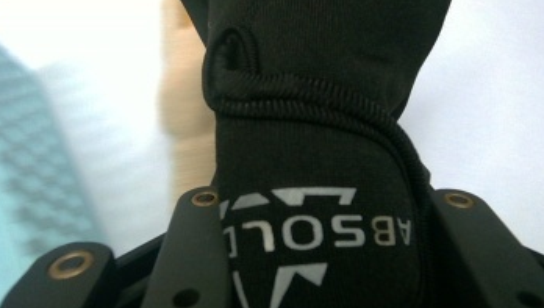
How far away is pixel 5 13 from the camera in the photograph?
0.28 metres

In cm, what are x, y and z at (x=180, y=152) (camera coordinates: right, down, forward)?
(-5.1, -0.1, 19.3)

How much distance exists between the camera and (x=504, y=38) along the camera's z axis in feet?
0.76

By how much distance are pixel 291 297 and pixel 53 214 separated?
152 millimetres

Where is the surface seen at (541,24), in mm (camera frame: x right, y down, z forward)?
(195, -94, 234)

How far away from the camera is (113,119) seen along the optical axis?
0.23 meters

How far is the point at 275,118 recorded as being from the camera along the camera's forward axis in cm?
7.3

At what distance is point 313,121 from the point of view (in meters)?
0.07

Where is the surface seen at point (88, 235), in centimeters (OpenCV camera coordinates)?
(-9.8, 4.3, 18.6)

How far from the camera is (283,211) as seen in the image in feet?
0.21

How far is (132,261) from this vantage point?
0.08 metres

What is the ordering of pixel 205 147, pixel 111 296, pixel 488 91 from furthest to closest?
pixel 488 91, pixel 205 147, pixel 111 296

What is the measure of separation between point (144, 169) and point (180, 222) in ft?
0.51

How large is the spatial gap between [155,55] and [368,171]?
0.22m

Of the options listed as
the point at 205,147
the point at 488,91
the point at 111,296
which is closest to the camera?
the point at 111,296

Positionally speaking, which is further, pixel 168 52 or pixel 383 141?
pixel 168 52

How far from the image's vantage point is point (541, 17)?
23.6 cm

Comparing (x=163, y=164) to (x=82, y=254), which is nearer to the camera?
(x=82, y=254)

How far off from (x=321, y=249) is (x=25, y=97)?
226mm

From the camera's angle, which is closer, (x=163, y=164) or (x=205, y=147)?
(x=205, y=147)

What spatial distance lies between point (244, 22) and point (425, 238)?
0.07m

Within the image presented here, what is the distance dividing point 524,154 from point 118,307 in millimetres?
232

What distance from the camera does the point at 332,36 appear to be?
3.01 inches
